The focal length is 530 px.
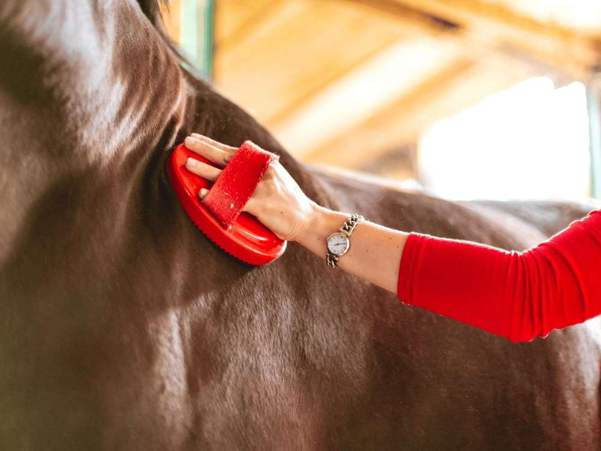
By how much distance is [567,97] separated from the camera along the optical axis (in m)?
3.91

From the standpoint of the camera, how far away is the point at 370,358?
0.76 metres

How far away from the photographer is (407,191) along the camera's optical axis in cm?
104

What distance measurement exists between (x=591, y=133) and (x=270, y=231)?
120 inches

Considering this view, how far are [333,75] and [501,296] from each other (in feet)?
11.4

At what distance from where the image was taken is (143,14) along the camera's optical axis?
694 millimetres

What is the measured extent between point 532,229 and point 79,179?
3.57 feet

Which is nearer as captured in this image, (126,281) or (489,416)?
(126,281)

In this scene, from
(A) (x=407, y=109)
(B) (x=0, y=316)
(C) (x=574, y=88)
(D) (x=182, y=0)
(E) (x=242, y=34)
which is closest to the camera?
(B) (x=0, y=316)

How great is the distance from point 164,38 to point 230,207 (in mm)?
317

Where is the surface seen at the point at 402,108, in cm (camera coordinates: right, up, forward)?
(90, 103, 465)

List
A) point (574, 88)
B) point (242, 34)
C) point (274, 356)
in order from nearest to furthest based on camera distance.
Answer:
point (274, 356)
point (242, 34)
point (574, 88)

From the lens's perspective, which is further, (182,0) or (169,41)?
(182,0)

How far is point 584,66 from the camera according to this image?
115 inches

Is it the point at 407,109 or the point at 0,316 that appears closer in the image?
the point at 0,316

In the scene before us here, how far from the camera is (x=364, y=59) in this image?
3.71 meters

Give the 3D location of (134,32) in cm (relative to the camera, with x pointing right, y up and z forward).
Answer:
(-20, 23, 62)

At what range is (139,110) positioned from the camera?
1.98ft

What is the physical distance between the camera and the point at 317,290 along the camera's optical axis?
72 centimetres

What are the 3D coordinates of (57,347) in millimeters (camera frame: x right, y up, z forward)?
(-230, -115, 497)

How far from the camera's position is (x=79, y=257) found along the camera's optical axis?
1.71 ft

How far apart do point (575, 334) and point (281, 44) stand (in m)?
2.87

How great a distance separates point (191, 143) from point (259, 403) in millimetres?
311
